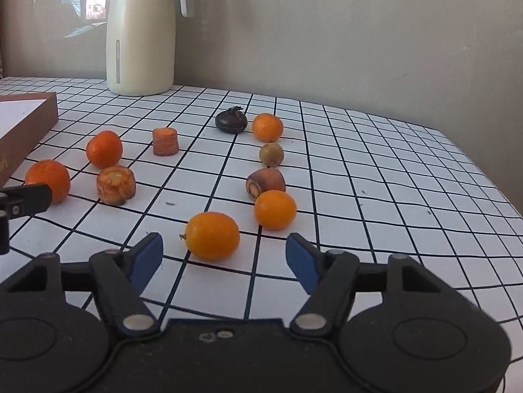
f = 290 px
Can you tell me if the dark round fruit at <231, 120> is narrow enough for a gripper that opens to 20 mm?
no
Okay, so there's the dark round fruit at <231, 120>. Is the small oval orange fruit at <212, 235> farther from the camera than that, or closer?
closer
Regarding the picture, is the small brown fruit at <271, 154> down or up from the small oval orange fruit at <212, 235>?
up
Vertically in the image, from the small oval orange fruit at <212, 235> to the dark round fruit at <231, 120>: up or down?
up
